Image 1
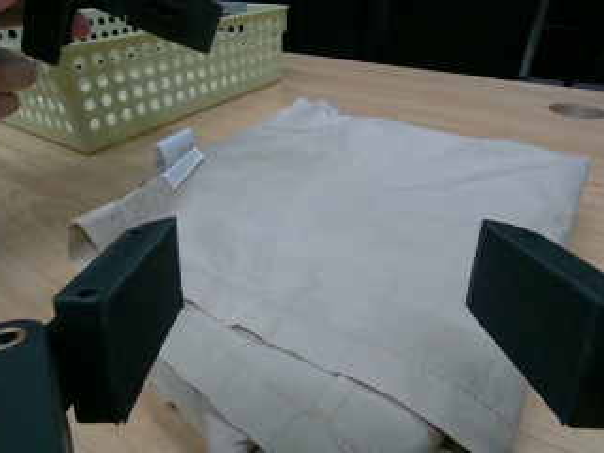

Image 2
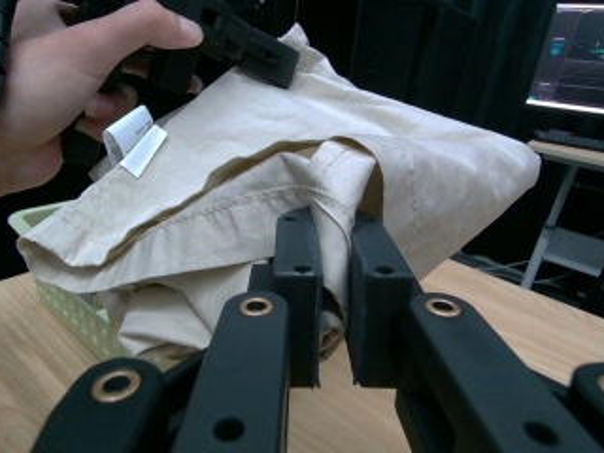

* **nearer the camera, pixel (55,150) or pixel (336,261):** pixel (336,261)
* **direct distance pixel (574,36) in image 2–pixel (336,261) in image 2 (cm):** 178.2
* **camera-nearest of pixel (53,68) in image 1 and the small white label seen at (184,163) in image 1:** small white label seen at (184,163) in image 1
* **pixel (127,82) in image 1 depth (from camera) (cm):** 32.5
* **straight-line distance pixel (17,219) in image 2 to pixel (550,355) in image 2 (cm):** 47.4
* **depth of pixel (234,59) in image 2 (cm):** 23.1
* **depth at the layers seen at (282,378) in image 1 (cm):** 12.6
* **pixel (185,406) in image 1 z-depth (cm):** 12.7
